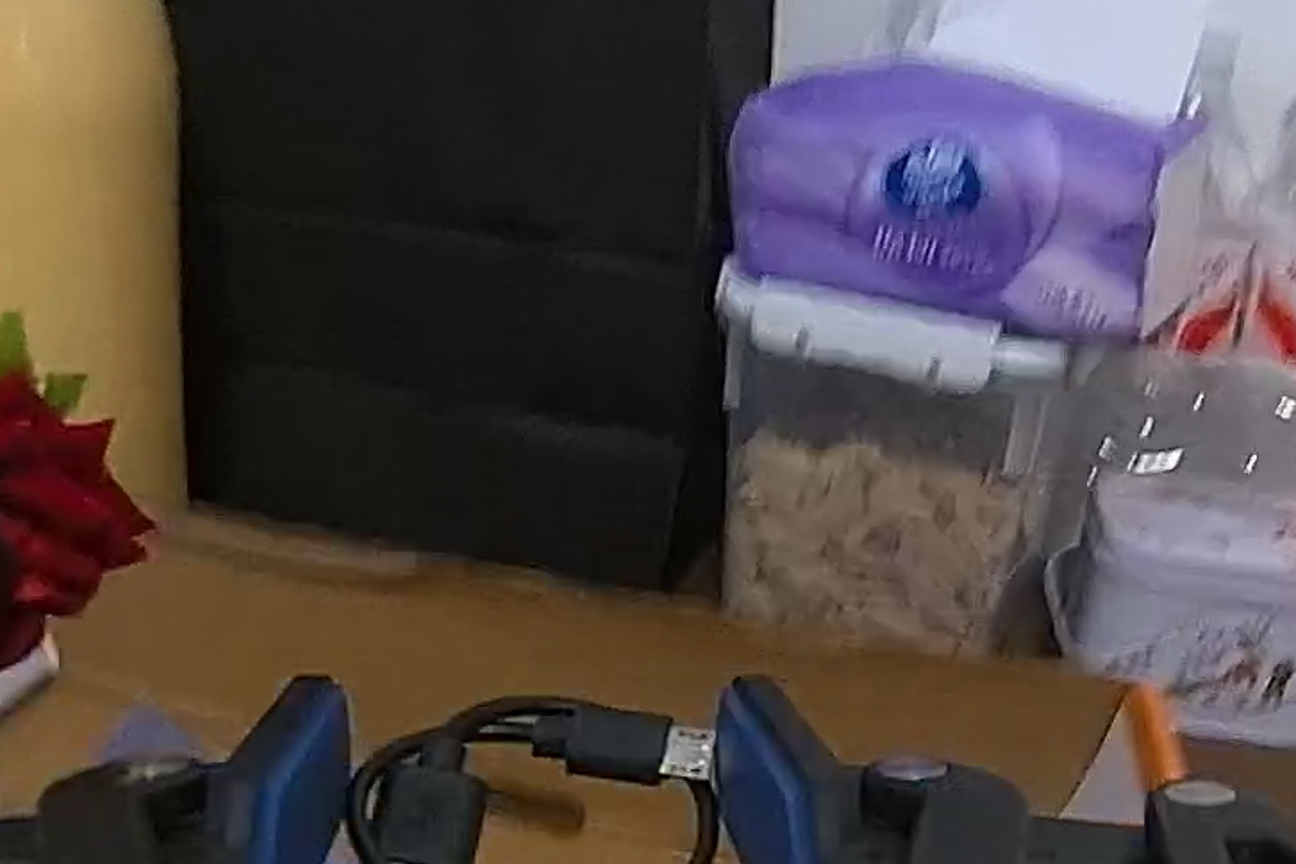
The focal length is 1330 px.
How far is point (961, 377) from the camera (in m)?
0.371
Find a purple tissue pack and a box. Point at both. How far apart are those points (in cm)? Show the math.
Purple tissue pack: at (911, 181), depth ≈ 37.3 cm
Box: at (891, 440), depth ≈ 40.5 cm
Difference in the image plane ≈ 7.6 cm
Depth difference = 40.5 - 37.3 = 3.2 cm
Distance = sqrt(difference in the image plane^2 + depth difference^2) = sqrt(7.6^2 + 3.2^2) = 8.2 cm
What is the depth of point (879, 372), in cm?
39.5
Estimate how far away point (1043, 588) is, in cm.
43.4
